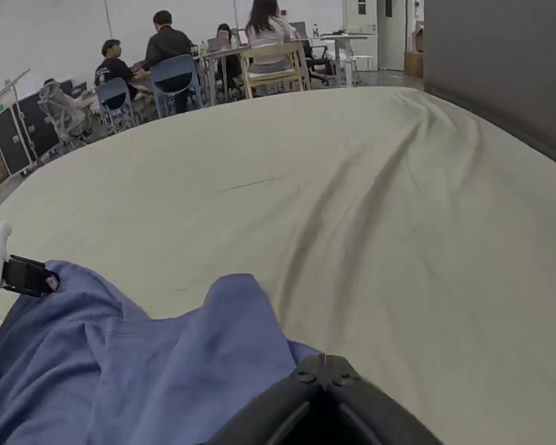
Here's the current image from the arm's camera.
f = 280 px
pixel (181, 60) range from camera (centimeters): 239.8
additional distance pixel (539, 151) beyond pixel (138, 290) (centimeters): 15.8
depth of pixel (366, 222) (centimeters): 33.9
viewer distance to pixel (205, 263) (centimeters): 32.8
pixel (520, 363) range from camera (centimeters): 15.2
